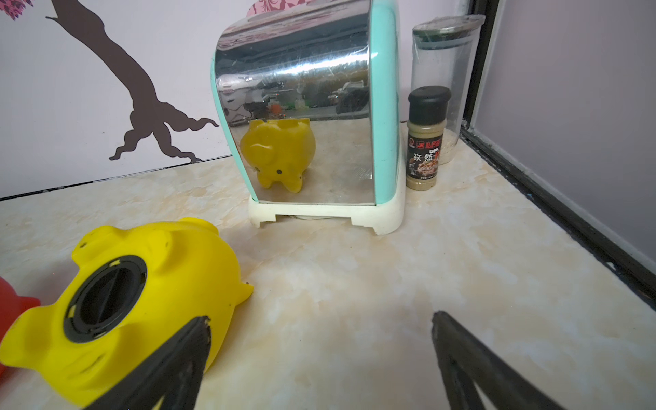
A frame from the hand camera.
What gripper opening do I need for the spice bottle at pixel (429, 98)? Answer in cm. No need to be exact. 4 cm
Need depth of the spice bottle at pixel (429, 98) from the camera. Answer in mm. 236 mm
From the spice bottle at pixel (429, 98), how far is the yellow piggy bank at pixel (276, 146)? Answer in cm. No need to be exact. 16 cm
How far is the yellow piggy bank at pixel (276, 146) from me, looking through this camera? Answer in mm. 215 mm
